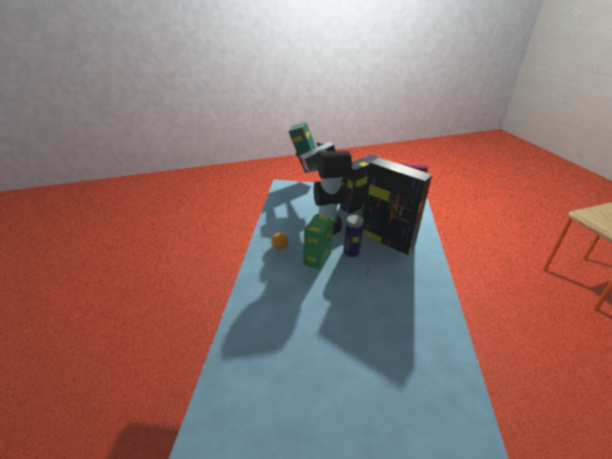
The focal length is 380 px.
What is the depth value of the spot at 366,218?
Approximately 1.40 meters.
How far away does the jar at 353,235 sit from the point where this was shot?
Approximately 1.28 meters.
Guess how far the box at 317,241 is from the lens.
Approximately 1.22 meters.
